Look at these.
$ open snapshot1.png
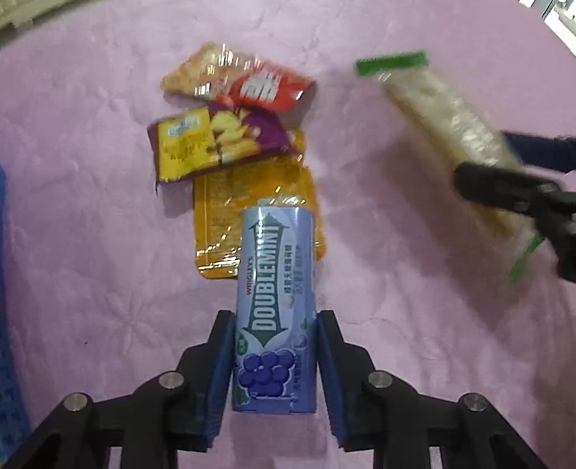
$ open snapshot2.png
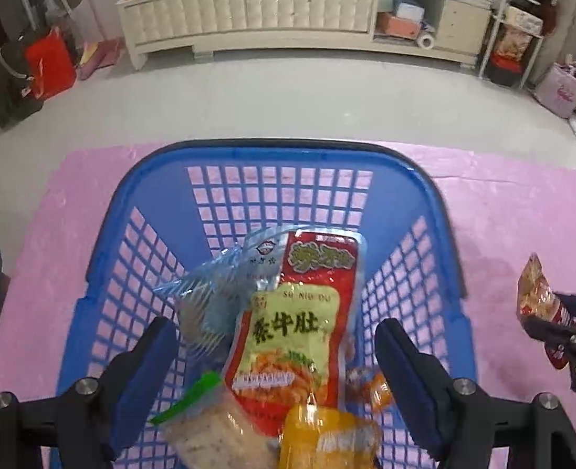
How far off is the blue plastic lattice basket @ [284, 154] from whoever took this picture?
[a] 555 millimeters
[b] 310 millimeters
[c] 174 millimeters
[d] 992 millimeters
[c] 174 millimeters
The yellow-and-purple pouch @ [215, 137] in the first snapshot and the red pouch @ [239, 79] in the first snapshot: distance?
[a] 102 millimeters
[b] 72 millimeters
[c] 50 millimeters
[c] 50 millimeters
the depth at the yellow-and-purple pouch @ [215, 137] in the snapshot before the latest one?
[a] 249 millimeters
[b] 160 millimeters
[b] 160 millimeters
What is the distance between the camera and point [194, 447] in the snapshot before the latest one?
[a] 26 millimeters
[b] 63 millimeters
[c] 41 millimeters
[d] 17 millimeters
[b] 63 millimeters
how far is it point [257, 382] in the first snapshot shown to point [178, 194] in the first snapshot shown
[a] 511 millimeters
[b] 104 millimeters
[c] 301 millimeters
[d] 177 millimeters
[b] 104 millimeters
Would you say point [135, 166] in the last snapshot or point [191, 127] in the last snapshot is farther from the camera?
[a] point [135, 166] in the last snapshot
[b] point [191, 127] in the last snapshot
[b] point [191, 127] in the last snapshot
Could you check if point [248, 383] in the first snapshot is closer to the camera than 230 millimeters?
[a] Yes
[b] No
[a] Yes
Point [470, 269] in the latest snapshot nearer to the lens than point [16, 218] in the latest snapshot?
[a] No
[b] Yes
[b] Yes
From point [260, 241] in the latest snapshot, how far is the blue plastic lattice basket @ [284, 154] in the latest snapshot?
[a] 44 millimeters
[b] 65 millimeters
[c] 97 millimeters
[b] 65 millimeters
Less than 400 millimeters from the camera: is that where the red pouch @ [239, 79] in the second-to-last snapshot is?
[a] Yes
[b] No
[a] Yes
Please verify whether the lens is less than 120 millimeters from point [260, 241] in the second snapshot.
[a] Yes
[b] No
[b] No
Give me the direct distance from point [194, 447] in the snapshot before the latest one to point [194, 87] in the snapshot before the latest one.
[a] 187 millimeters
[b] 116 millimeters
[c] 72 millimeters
[a] 187 millimeters
